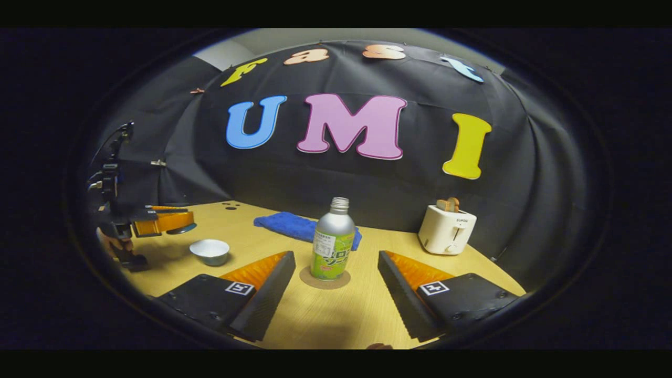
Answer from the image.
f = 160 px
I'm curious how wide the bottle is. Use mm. 60 millimetres
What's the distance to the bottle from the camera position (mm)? 231 millimetres
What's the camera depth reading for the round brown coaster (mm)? 246 millimetres
